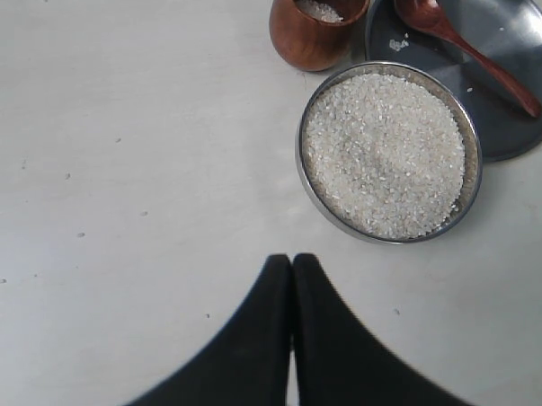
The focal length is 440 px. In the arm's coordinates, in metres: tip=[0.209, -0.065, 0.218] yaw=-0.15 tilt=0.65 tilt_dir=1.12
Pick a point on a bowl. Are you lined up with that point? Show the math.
Bowl: at (470, 183)
Spot straight below the gripper: (222, 286)
Offset right in the image ≈ 0.171 m
Offset up in the image ≈ 0.072 m
Image right, in the arm's axes = (cos(yaw), sin(yaw)) = (cos(-0.15), sin(-0.15)) = (0.989, -0.149)
Image up, in the arm's axes = (-sin(yaw), cos(yaw)) = (0.149, 0.989)
Move = offset right · image right + offset up · image up = 0.171 · (0.989, -0.149) + 0.072 · (0.149, 0.989) = (0.180, 0.046) m
New position = tip + move = (0.209, -0.065) + (0.180, 0.046) = (0.389, -0.019) m
Distance to move = √(0.180² + 0.046²) = 0.186 m
Lined up (within 0.02 m)? 0.186 ≥ 0.02, so no
